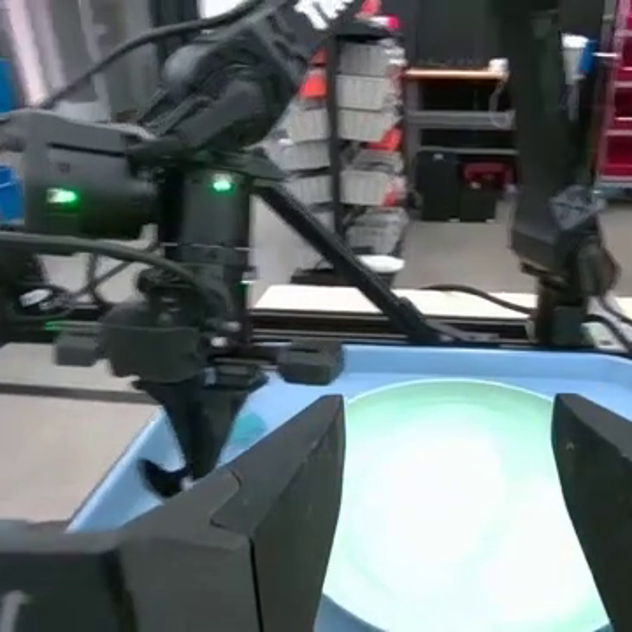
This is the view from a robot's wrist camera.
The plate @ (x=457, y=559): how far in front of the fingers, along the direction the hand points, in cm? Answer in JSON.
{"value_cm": 18}
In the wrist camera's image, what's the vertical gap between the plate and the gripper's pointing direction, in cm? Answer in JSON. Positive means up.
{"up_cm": -21}
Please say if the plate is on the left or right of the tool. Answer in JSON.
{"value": "right"}
